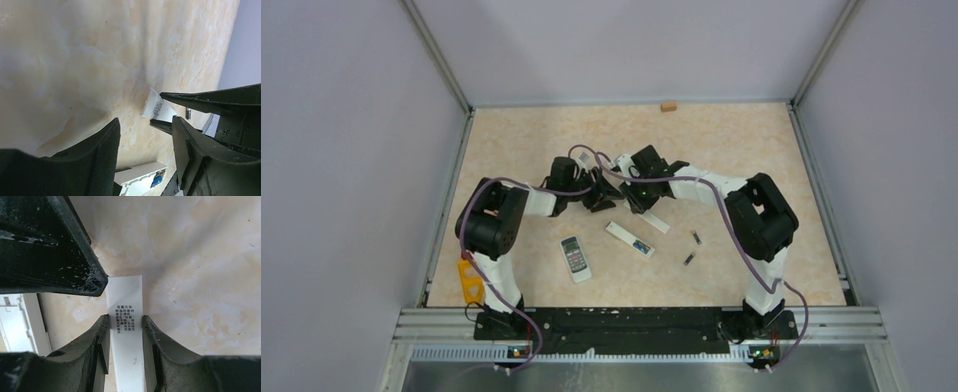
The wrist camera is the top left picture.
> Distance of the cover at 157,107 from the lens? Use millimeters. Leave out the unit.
223
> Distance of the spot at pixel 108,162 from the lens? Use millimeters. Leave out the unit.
106
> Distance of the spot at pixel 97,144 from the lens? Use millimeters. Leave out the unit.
90
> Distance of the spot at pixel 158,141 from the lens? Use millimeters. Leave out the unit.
280
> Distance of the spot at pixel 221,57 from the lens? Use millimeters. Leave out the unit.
533
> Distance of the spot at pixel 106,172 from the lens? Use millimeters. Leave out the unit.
102
